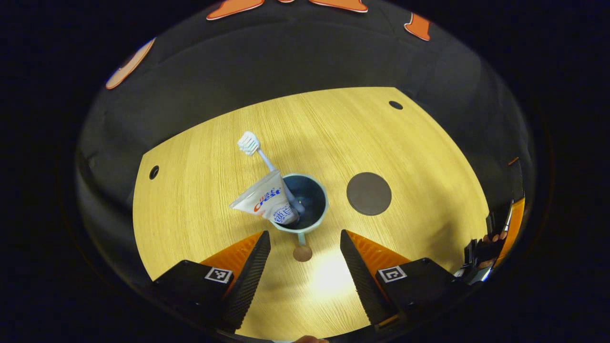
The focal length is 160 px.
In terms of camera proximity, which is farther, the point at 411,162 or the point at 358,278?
the point at 411,162

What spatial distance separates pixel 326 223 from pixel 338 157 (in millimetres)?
162

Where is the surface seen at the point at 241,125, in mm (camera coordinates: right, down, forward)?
(-182, -160, 394)

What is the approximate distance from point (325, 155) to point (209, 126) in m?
0.384

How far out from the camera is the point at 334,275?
0.214 meters

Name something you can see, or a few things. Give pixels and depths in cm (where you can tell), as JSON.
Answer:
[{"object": "wooden desktop", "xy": [200, 224], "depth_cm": 26.3}, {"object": "coaster", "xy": [368, 193], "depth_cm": 28.3}, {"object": "toothbrush", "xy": [257, 153]}, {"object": "toothpaste tube", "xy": [264, 200]}, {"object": "cup", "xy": [312, 210]}]

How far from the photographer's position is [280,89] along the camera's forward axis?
39.5cm

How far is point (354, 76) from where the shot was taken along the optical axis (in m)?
0.399

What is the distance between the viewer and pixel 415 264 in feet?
0.204

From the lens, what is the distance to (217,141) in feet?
1.221

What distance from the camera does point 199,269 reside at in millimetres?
61

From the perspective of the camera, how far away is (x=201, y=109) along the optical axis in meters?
0.353

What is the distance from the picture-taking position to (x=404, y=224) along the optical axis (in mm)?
249

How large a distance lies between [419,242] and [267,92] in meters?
0.598

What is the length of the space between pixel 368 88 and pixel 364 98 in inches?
3.69

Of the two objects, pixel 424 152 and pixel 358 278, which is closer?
pixel 358 278

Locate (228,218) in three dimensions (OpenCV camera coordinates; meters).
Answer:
(-0.155, 0.103, 0.271)

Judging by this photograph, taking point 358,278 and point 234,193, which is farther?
point 234,193
